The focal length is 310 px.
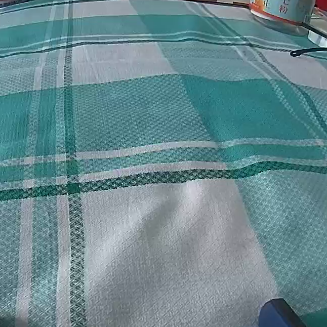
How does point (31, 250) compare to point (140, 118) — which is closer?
point (31, 250)

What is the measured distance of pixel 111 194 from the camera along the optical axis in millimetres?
143

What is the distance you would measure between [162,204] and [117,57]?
0.518 ft

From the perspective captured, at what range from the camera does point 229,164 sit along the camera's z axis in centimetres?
16.6

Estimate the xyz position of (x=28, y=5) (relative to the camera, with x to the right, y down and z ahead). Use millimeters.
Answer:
(-184, -239, 384)

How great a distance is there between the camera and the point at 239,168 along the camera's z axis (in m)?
0.164

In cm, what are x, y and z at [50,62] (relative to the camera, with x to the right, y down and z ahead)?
(-9.1, -8.7, 24.0)

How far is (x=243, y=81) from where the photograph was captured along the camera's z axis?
237 mm

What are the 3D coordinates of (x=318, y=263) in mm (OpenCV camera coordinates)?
(73, 42, 125)

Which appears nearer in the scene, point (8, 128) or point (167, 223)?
point (167, 223)

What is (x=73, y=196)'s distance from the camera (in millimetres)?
140

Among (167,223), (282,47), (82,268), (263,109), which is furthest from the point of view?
(282,47)

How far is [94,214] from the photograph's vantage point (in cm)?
13.4

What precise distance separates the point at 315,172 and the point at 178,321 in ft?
0.394

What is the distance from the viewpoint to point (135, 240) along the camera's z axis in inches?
4.97

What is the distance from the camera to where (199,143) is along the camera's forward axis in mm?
176

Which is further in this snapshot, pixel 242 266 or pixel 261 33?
pixel 261 33

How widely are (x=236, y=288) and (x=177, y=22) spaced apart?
304 millimetres

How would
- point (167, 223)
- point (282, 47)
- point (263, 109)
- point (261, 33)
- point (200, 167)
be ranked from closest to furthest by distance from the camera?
point (167, 223), point (200, 167), point (263, 109), point (282, 47), point (261, 33)

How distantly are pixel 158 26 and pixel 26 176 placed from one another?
0.239 m

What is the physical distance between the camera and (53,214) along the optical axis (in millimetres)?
132

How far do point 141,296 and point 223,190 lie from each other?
0.068 meters

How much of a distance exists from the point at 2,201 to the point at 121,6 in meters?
0.327
